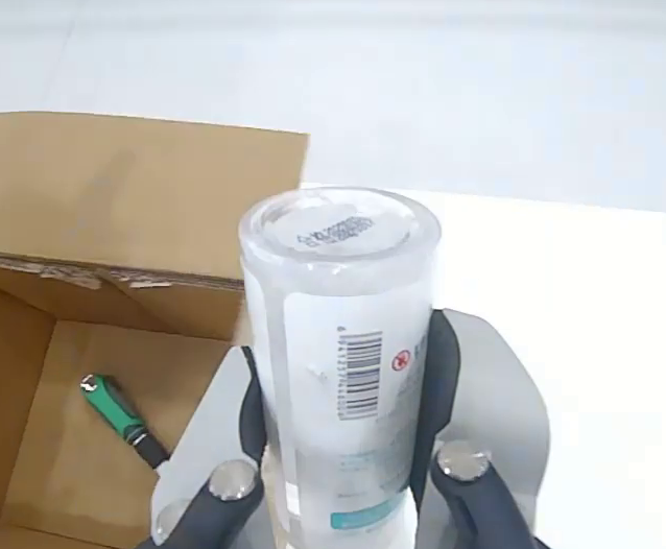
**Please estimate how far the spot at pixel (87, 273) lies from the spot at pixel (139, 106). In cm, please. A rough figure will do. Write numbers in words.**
one hundred twenty-three centimetres

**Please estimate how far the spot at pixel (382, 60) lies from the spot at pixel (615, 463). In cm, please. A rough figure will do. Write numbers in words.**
one hundred twenty-six centimetres

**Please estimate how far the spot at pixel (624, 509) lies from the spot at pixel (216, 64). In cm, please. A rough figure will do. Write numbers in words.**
one hundred forty-eight centimetres

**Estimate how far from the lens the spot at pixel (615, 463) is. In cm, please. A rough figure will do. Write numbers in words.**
forty-two centimetres

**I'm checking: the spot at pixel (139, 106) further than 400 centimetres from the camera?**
nope

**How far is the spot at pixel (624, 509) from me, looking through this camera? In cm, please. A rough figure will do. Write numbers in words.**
forty centimetres

